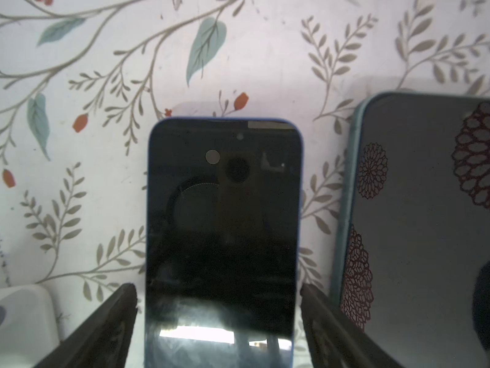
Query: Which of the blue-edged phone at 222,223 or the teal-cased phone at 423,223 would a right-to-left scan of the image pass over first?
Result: the teal-cased phone
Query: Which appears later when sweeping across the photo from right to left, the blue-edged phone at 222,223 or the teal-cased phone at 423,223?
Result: the blue-edged phone
